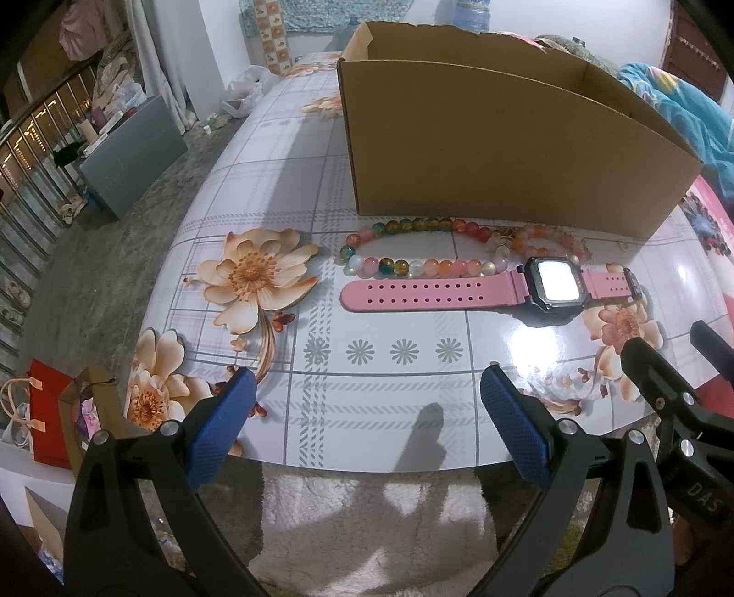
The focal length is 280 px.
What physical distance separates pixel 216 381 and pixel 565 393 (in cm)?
21.1

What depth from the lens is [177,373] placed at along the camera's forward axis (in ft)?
0.497

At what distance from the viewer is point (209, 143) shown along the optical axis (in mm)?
1185

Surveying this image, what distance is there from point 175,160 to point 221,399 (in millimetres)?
1657

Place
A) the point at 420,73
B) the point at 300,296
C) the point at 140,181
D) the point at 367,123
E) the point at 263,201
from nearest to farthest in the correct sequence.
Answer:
the point at 420,73 → the point at 367,123 → the point at 300,296 → the point at 263,201 → the point at 140,181

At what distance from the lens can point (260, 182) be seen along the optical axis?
0.748 feet

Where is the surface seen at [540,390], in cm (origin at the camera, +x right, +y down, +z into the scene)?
(9.8, 5.6, 13.3)

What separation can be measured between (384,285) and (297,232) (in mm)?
77

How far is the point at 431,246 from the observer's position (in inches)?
7.30

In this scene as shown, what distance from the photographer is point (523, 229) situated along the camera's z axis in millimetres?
187

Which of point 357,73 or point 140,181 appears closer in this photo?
point 357,73

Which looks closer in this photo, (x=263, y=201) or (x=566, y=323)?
(x=566, y=323)

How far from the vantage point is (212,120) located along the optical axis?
1285mm

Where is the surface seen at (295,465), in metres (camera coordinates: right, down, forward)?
(-0.039, 0.090, 0.124)

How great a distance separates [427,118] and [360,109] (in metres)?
0.036

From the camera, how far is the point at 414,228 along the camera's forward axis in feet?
0.631

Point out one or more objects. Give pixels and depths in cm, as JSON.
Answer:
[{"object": "watch", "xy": [496, 290], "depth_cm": 16.5}, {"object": "box", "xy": [496, 152], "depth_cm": 14.3}, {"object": "table", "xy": [390, 404], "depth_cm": 13.8}]

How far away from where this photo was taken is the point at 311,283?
0.573 feet
